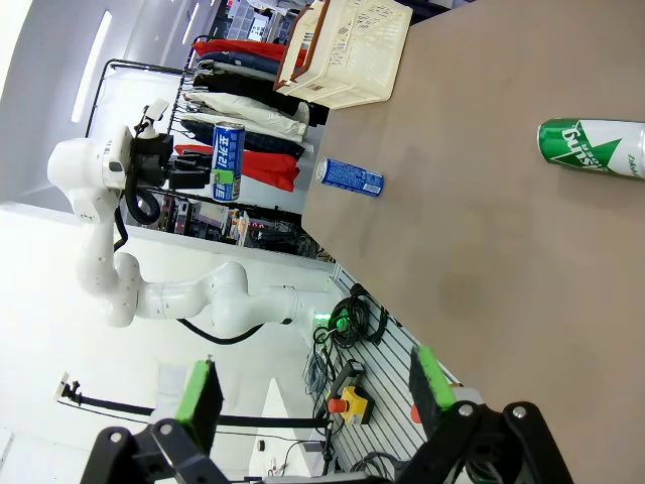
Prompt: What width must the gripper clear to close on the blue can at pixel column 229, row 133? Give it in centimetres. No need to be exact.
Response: about 5 centimetres

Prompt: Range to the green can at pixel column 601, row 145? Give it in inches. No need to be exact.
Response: about 10 inches

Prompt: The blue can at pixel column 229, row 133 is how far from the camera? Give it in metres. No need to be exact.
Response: about 0.54 metres

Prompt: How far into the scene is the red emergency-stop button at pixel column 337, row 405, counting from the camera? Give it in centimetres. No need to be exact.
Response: about 84 centimetres

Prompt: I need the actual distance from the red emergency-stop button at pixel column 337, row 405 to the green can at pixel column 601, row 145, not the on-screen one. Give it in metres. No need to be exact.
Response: about 0.79 metres

